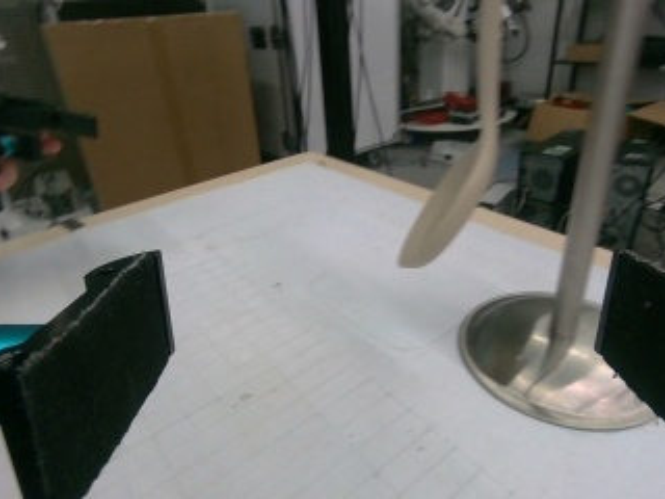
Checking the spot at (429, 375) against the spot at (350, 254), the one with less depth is the spot at (429, 375).
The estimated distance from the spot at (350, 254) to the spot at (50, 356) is 43.7 centimetres.
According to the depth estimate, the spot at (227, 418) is 30.4 centimetres from the camera.
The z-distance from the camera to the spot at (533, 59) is 323.3 centimetres.
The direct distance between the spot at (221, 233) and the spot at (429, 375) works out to 33.7 centimetres.
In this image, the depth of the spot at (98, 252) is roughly 54.7 centimetres.
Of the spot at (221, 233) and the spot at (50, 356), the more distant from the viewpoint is the spot at (221, 233).
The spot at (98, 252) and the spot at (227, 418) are 34.2 centimetres apart.
